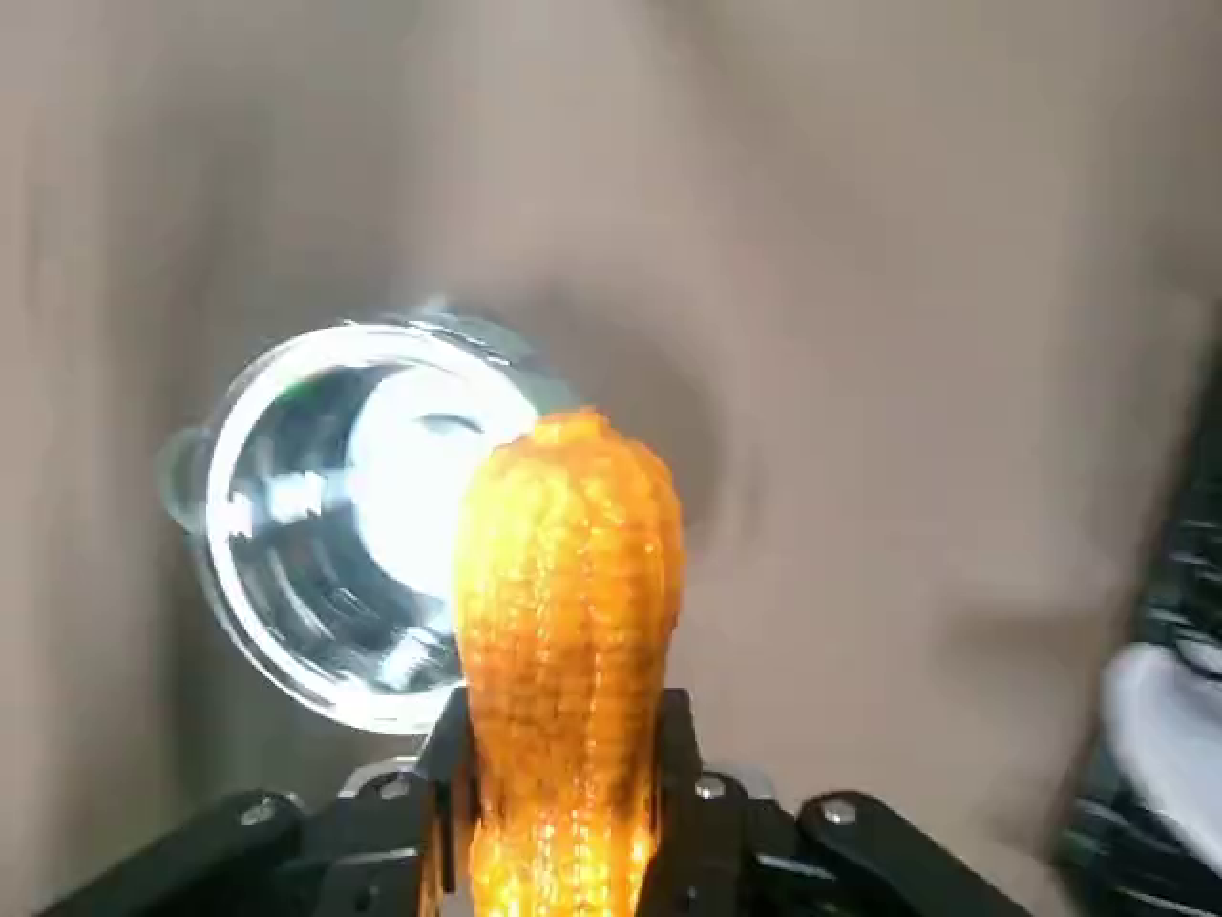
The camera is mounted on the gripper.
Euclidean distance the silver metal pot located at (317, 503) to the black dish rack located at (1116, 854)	0.571 meters.
